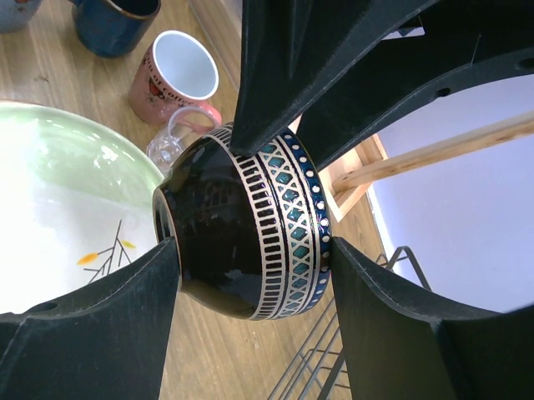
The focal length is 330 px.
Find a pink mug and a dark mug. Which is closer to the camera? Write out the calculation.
Pink mug: at (177, 75), depth ≈ 35.2 cm
Dark mug: at (112, 27), depth ≈ 30.0 cm
Comparison: 30.0 < 35.2
Closer: dark mug
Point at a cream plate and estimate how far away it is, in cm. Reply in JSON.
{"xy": [78, 185], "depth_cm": 26.0}
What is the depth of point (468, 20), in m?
0.132
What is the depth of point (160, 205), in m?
0.156
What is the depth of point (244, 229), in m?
0.133
